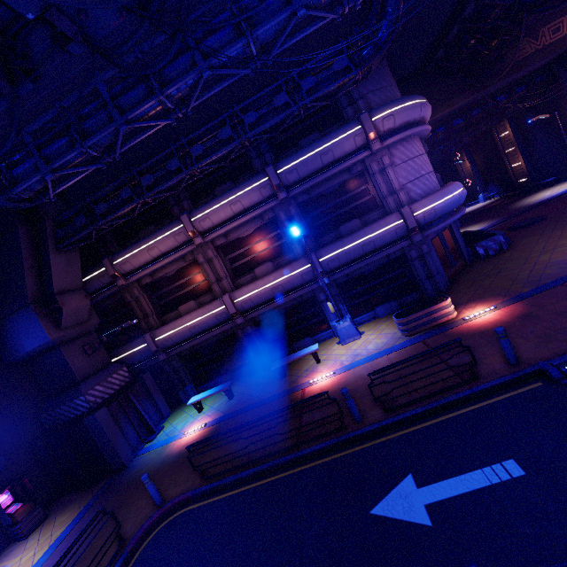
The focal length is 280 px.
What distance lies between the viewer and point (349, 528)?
565 cm

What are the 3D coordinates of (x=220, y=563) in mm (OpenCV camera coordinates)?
(-1398, 6170, 6258)

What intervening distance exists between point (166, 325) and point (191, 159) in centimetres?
883

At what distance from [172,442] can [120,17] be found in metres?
14.5

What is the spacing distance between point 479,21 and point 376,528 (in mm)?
23171

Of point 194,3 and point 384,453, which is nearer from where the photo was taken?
point 384,453

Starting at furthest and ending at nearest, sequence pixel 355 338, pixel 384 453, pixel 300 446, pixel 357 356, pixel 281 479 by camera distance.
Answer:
pixel 355 338
pixel 357 356
pixel 300 446
pixel 281 479
pixel 384 453

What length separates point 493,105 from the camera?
2311 cm

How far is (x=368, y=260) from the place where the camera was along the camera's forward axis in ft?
46.2

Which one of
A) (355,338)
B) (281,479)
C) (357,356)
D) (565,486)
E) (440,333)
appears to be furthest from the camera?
(355,338)

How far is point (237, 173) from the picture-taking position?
49.5 feet

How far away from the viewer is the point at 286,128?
1447cm

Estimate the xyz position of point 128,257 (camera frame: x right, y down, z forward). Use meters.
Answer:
(-8.29, -1.39, 15.11)

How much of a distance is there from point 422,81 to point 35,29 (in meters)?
22.4

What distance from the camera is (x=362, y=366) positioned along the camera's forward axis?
11.1 meters

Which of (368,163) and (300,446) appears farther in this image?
(368,163)

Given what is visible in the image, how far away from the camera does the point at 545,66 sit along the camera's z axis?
845 inches

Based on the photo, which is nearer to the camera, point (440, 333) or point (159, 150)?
point (440, 333)

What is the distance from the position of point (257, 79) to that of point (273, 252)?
7.95 meters

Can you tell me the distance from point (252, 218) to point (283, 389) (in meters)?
8.64

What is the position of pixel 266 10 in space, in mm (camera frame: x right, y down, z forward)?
(-396, -6259, 6492)

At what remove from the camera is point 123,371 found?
15.3 meters

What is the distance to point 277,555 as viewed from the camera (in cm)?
582
